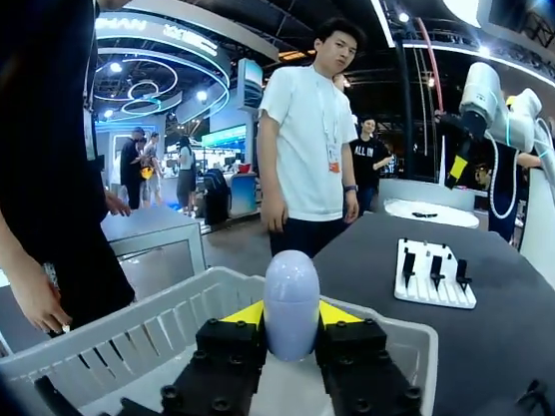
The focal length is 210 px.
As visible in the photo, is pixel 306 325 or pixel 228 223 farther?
pixel 228 223

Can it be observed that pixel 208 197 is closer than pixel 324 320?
No

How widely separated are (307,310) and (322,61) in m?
0.940

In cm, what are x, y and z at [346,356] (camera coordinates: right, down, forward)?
(2.6, 5.6, 6.2)

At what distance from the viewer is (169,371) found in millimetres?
139

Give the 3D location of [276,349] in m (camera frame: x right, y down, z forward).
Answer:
(-0.002, 0.066, 0.083)

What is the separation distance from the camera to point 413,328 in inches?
4.71

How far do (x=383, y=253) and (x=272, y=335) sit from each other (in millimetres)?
447

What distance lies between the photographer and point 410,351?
11.7 centimetres

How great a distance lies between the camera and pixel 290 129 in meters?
0.730

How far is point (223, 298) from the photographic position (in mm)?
226

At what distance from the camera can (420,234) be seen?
0.575m

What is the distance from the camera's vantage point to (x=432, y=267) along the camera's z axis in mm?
304

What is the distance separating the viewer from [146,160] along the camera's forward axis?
306.4 cm

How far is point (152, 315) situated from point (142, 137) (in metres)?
3.817

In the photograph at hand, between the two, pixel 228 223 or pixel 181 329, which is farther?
pixel 228 223

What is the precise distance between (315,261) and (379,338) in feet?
1.191
